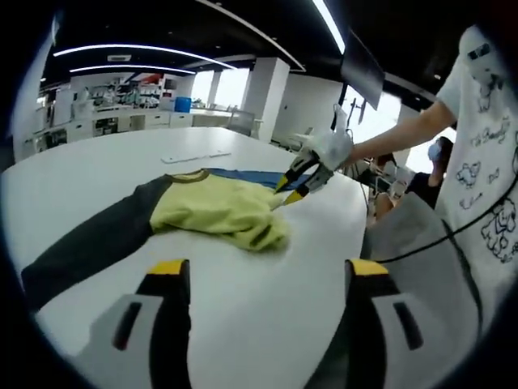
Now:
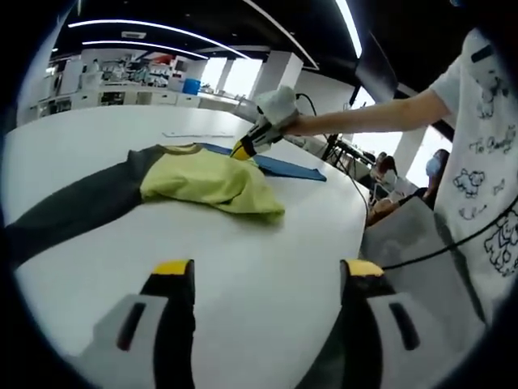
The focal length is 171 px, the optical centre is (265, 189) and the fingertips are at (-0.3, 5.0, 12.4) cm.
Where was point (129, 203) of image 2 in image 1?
[140, 237]
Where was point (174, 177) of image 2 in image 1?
[179, 208]
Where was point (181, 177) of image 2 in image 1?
[186, 208]
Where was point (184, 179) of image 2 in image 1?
[189, 210]
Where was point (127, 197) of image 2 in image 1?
[138, 231]
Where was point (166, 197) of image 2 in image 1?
[175, 227]
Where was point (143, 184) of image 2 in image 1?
[153, 216]
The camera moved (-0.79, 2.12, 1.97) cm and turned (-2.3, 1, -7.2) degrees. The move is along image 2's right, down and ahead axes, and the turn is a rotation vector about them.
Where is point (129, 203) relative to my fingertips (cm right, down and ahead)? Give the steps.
In image 1: (140, 237)
Lens distortion: too large to triangulate
Depth ~ 19.0 cm
Right of the camera ~ -19.8 cm
Down from the camera ~ 2.0 cm
Offset = (right, down, depth) - fingertips = (-19.8, 2.0, 19.0) - (-0.3, 5.0, 12.4) = (-19.5, -3.0, 6.6) cm
Between the fingers? no
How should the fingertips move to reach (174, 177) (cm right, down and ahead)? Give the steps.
In image 1: (179, 208)
Lens distortion: too large to triangulate
Depth ~ 24.2 cm
Right of the camera ~ -14.4 cm
Down from the camera ~ -1.8 cm
Offset = (right, down, depth) - fingertips = (-14.4, -1.8, 24.2) - (-0.3, 5.0, 12.4) = (-14.1, -6.8, 11.8) cm
Between the fingers? no
